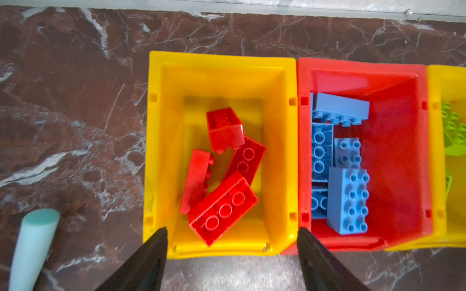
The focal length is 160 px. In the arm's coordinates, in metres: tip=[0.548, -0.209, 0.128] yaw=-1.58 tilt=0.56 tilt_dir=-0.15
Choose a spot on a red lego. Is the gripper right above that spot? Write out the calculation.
Red lego: pixel (220, 209)
Where the gripper would land: (226, 206)
Gap right in the picture ≈ -0.005 m
Gap up in the picture ≈ -0.003 m
Picture right, in the arm's axes = (cos(yaw), sin(yaw)) = (cos(-1.58), sin(-1.58)) = (-0.009, -1.000)
Picture up, in the arm's axes = (-sin(yaw), cos(yaw)) = (1.000, -0.009)
Move = gap right · picture right + gap up · picture up = -0.005 · (-0.009, -1.000) + (-0.003) · (1.000, -0.009) = (-0.003, 0.005) m
Target = tip + move = (0.548, -0.209) + (-0.003, 0.005) = (0.545, -0.204) m
Length of the move = √((-0.003)² + 0.005²) = 0.006 m
Lined up (within 0.02 m)? 0.006 < 0.02, so yes
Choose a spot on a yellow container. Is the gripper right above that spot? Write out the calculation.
Yellow container: pixel (196, 84)
Where the gripper would land: (226, 206)
Gap right in the picture ≈ -0.030 m
Gap up in the picture ≈ 0.114 m
Picture right, in the arm's axes = (cos(yaw), sin(yaw)) = (cos(-1.58), sin(-1.58)) = (-0.009, -1.000)
Picture up, in the arm's axes = (-sin(yaw), cos(yaw)) = (1.000, -0.009)
Move = gap right · picture right + gap up · picture up = -0.030 · (-0.009, -1.000) + 0.114 · (1.000, -0.009) = (0.114, 0.029) m
Target = tip + move = (0.548, -0.209) + (0.114, 0.029) = (0.662, -0.180) m
Length of the move = √(0.114² + 0.029²) = 0.118 m
Lined up (within 0.02 m)? 0.118 ≥ 0.02, so no
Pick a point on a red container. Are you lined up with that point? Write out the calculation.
Red container: pixel (394, 133)
Where the gripper would land: (226, 206)
Gap right in the picture ≈ 0.170 m
Gap up in the picture ≈ 0.066 m
Picture right, in the arm's axes = (cos(yaw), sin(yaw)) = (cos(-1.58), sin(-1.58)) = (-0.009, -1.000)
Picture up, in the arm's axes = (-sin(yaw), cos(yaw)) = (1.000, -0.009)
Move = gap right · picture right + gap up · picture up = 0.170 · (-0.009, -1.000) + 0.066 · (1.000, -0.009) = (0.064, -0.171) m
Target = tip + move = (0.548, -0.209) + (0.064, -0.171) = (0.612, -0.380) m
Length of the move = √(0.064² + (-0.171)²) = 0.183 m
Lined up (within 0.02 m)? 0.183 ≥ 0.02, so no
